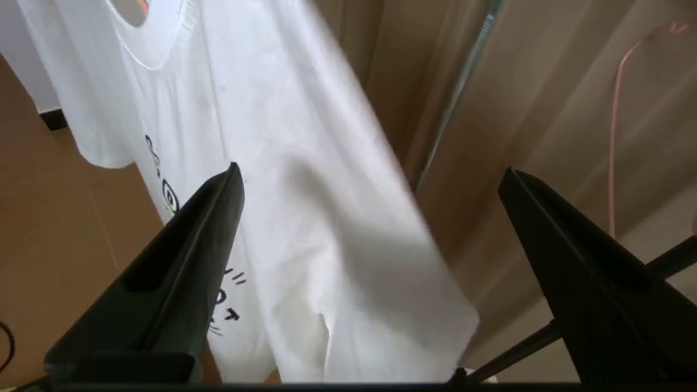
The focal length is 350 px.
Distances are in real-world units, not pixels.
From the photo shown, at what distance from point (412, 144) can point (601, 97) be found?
0.477m

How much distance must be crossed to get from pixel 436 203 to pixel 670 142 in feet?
1.692

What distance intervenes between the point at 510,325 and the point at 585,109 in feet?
1.964

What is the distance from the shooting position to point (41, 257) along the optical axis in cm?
114.1

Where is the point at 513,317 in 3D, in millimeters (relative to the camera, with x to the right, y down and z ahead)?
(442, 315, 905)

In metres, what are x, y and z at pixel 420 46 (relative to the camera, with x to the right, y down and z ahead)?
(0.172, -0.337, 0.781)

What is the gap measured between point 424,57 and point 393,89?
0.139m

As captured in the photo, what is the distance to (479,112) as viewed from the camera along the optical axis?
0.723 metres

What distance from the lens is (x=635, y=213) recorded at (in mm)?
560

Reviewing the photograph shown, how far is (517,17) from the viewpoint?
57.7 centimetres

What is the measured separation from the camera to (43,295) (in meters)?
1.063

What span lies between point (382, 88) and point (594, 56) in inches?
20.24

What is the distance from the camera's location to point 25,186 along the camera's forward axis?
4.301 feet

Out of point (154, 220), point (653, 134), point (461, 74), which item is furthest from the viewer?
point (154, 220)

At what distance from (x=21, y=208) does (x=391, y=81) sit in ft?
4.505

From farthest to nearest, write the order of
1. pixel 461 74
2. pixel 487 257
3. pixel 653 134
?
1. pixel 487 257
2. pixel 461 74
3. pixel 653 134

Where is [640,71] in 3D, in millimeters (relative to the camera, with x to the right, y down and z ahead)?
(424, -179, 491)

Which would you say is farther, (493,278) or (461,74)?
(493,278)

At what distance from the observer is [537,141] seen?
64.9 centimetres

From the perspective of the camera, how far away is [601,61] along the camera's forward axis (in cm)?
50.6

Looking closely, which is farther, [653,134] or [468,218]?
[468,218]

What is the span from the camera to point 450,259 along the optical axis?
1037 millimetres
